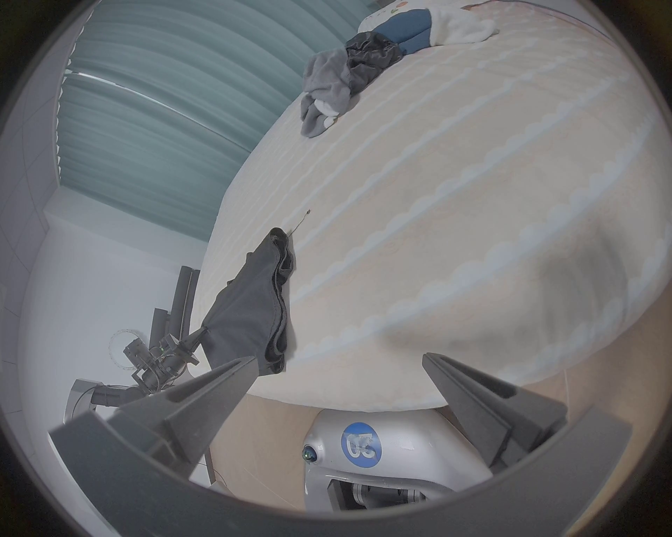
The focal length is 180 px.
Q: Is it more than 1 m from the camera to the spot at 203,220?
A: Yes
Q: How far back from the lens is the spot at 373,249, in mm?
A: 175 mm
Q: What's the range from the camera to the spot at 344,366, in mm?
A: 159 mm
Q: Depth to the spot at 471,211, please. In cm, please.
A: 11.8 cm
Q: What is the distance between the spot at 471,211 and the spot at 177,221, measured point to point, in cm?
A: 286.2 cm
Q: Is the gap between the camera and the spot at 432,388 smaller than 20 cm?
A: Yes
